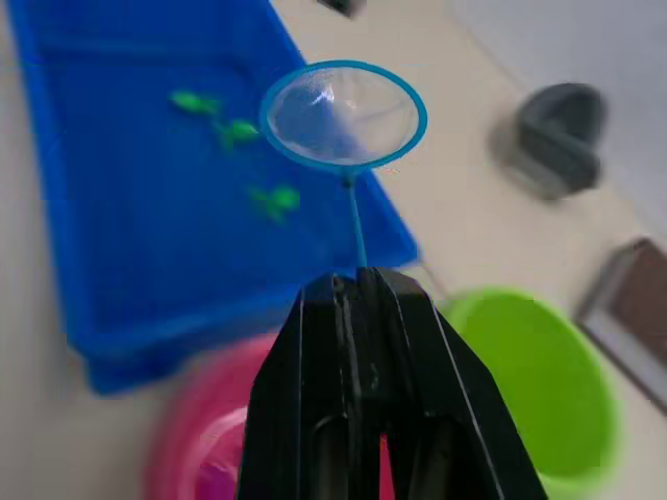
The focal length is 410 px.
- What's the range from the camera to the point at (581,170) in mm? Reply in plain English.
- The distance from the camera to the point at (581,170) comes out to 475 mm.
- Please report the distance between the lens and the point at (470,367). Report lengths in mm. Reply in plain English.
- The estimated depth of the point at (470,367) from the camera is 63 mm.
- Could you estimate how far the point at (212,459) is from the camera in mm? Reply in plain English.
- Measured from the camera, the point at (212,459) is 194 mm away.
